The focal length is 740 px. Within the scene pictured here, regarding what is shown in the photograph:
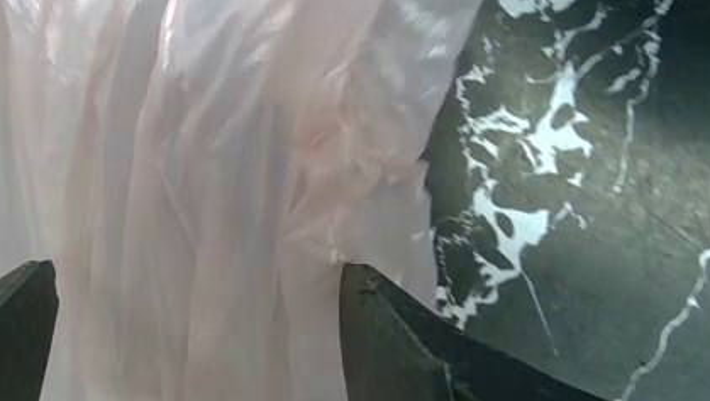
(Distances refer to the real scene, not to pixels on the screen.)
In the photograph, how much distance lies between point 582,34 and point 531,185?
5.6 centimetres

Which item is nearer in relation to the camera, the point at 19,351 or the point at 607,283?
the point at 19,351

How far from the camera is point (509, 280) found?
0.912ft

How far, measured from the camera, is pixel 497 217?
0.28m

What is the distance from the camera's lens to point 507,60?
27.8 cm

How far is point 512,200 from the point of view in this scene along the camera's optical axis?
0.912 ft

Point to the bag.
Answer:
(72, 104)

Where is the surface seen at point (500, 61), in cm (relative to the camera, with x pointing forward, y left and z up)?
(27.9, -5.1, 5.1)

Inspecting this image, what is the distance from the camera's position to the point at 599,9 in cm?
27.4

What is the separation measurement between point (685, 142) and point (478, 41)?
7.7 centimetres

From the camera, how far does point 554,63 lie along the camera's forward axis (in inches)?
10.87

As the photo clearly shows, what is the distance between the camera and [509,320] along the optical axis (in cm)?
27.8

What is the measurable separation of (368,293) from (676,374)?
18.5cm

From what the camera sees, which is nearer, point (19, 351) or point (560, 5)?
point (19, 351)

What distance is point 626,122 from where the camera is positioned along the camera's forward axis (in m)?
0.27

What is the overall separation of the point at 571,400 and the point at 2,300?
0.08 m

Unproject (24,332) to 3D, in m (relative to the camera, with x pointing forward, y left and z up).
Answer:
(0.120, 0.057, -0.023)
